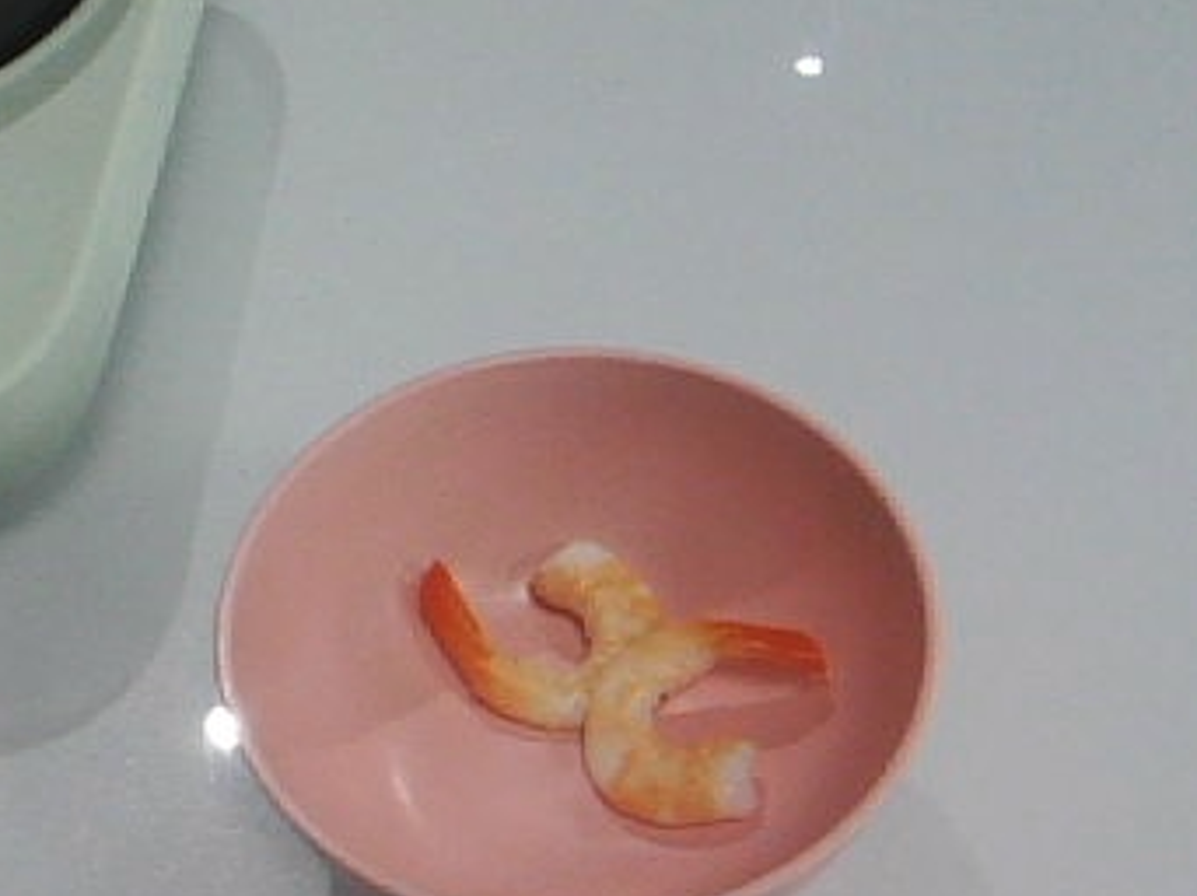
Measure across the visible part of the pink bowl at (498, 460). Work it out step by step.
True size ≈ 13.2 cm
Edges: (218, 644), (936, 644)
Size in the image = 936 - 218 = 718 px
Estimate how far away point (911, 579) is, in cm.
32.4
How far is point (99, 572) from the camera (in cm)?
40.6
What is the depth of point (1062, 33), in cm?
50.3
